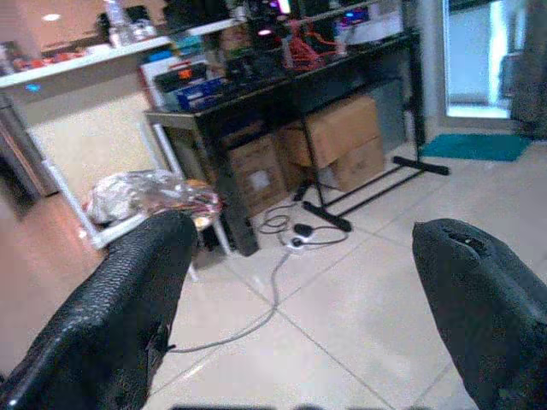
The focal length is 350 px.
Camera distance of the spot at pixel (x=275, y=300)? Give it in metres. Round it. 1.30 m from the camera.
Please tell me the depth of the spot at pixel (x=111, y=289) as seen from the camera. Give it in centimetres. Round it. It's roughly 6 cm from the lens.
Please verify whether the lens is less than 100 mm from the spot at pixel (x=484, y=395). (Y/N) Y
